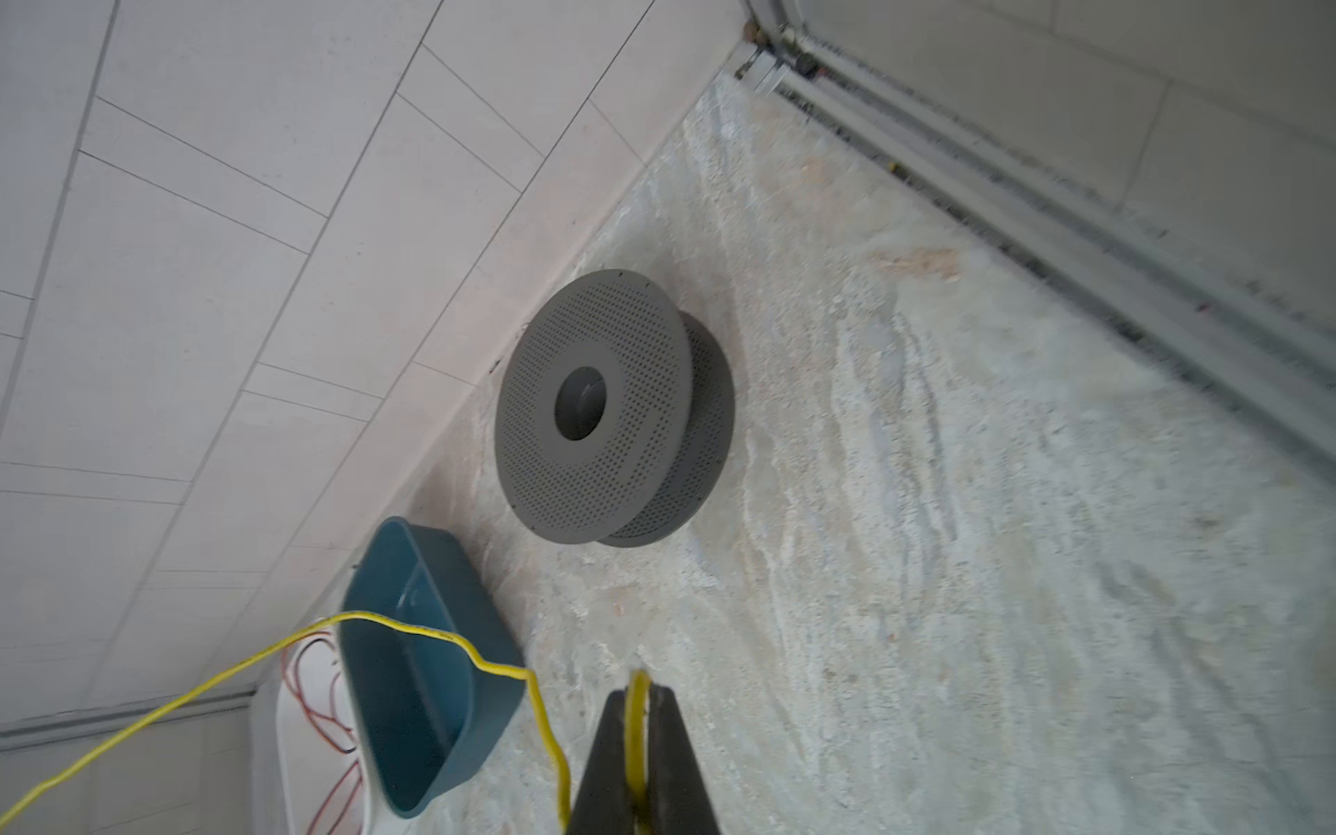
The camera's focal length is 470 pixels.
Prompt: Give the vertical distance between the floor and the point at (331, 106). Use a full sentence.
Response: Relative to the floor, the height of the point at (331, 106) is 22.0 centimeters.

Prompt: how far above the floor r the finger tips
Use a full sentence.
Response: The tool tip's height over the floor is 23.2 centimeters.

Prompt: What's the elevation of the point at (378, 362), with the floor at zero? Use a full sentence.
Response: The point at (378, 362) is 9.6 centimeters above the floor.

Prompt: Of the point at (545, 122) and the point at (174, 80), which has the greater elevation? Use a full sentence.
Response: The one that's higher is the point at (174, 80).

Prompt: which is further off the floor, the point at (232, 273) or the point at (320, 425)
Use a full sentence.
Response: Of the point at (232, 273) and the point at (320, 425), the point at (232, 273) is higher.

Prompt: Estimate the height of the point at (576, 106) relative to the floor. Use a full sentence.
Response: Measured up from the floor, the point at (576, 106) is at 7.4 centimeters.

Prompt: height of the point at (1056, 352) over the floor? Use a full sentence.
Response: The point at (1056, 352) is 0.0 centimeters above the floor.

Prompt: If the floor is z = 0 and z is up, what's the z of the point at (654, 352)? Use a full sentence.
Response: The point at (654, 352) is 6.7 centimeters above the floor.

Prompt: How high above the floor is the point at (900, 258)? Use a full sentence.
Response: Measured up from the floor, the point at (900, 258) is at 0.0 centimeters.

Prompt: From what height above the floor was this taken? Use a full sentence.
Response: The camera is 31.6 centimeters above the floor.

